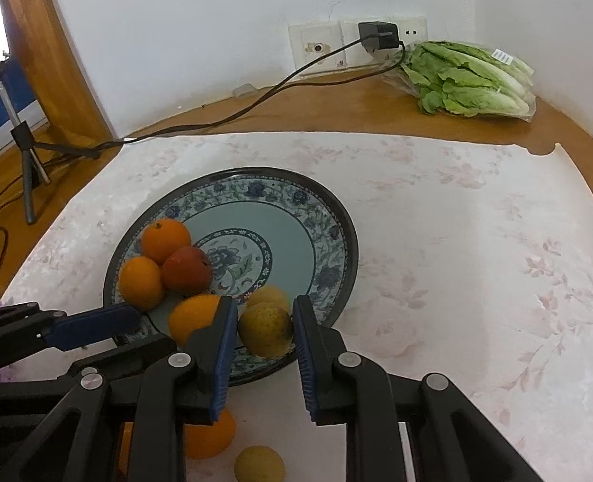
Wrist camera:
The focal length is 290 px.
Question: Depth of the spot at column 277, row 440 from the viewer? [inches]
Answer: 4.8

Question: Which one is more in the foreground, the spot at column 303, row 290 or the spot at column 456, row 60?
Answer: spot at column 303, row 290

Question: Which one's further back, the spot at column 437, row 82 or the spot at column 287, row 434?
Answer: spot at column 437, row 82

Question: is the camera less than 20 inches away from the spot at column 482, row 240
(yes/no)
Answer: Yes.

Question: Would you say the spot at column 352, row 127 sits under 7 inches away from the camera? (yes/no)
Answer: No.

